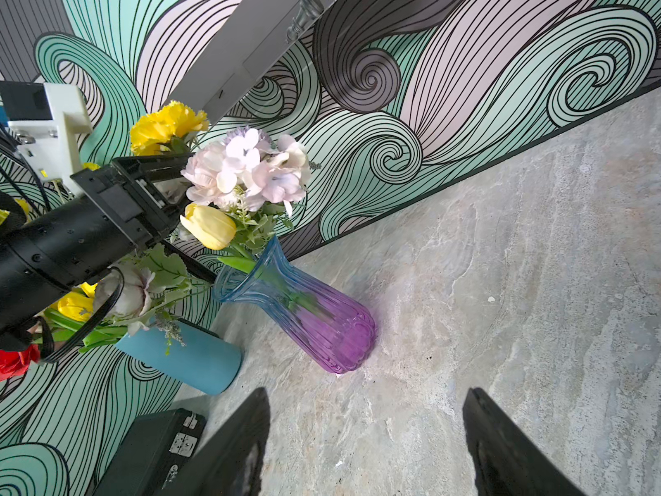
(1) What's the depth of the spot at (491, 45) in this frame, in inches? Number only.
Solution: 15.8
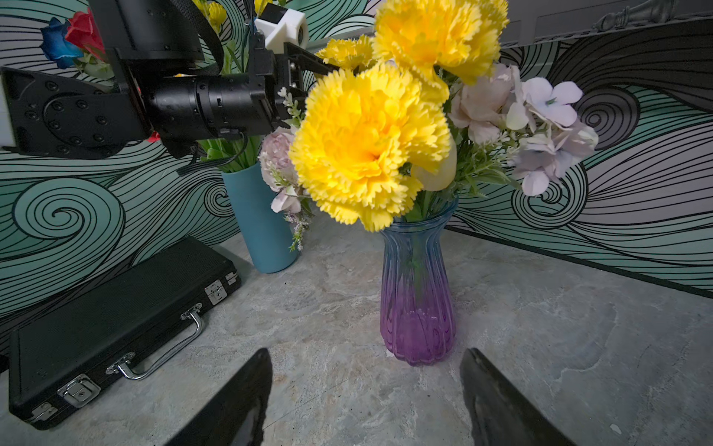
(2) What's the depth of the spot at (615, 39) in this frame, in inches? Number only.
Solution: 13.6
